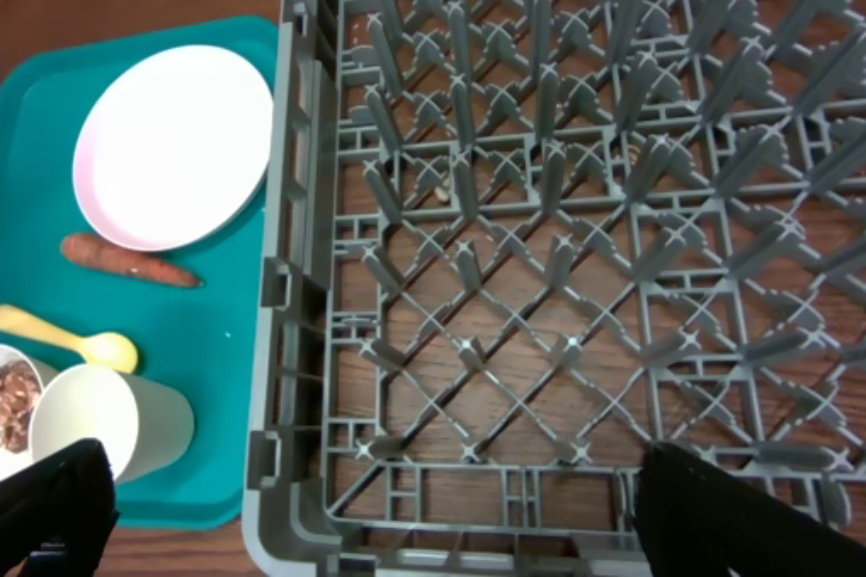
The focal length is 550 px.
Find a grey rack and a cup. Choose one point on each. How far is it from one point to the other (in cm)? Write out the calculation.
Grey rack: at (652, 111), depth: about 36.8 cm
Cup: at (108, 405), depth: about 33.5 cm
Offset across the image: about 39.7 cm
Depth offset = 36.8 - 33.5 = 3.3 cm
Distance = sqrt(offset across the image^2 + depth offset^2) = sqrt(39.7^2 + 3.3^2) = 39.8 cm
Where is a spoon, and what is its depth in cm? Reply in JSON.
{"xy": [108, 349], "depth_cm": 42.2}
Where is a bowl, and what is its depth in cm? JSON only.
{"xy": [176, 135], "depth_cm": 47.5}
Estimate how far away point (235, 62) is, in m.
0.466
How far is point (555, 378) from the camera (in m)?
0.347
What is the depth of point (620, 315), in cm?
34.7
